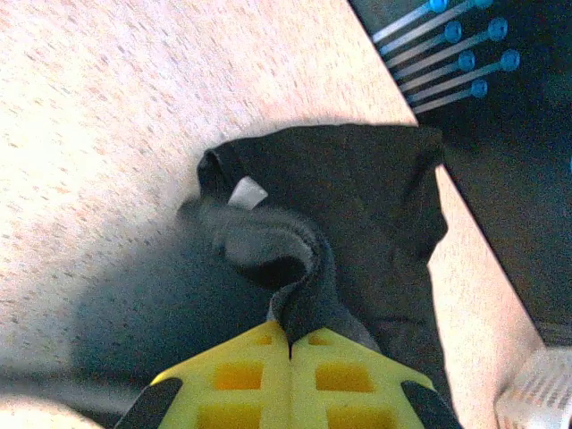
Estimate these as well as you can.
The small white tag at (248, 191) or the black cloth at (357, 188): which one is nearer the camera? The small white tag
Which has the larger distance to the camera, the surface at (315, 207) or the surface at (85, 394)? The surface at (315, 207)
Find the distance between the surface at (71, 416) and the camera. 228 mm
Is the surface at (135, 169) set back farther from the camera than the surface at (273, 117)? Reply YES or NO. NO
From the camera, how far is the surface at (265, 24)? 338 mm
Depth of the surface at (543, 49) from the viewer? 344 mm
